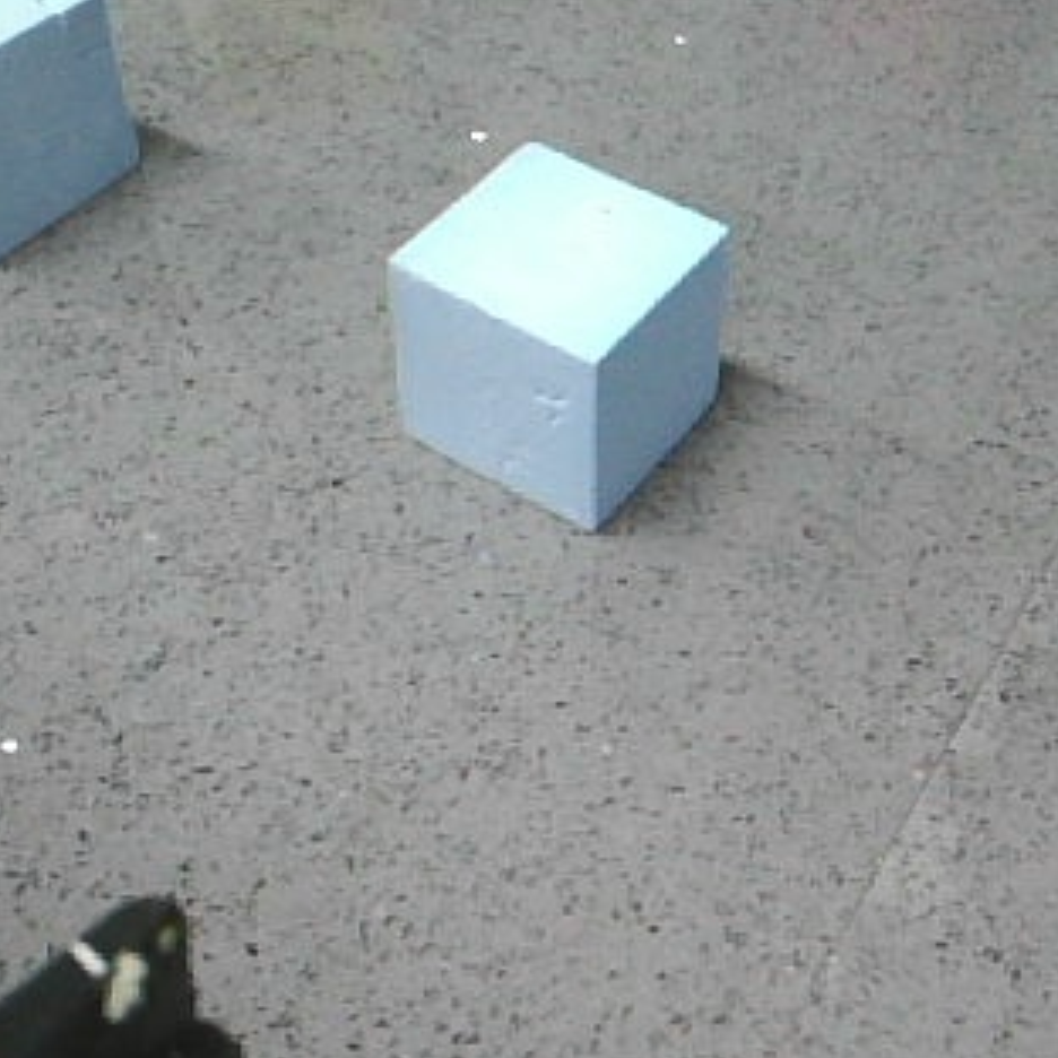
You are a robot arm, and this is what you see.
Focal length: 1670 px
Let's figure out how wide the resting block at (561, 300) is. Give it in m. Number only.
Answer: 0.089
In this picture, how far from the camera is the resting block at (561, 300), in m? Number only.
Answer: 0.383
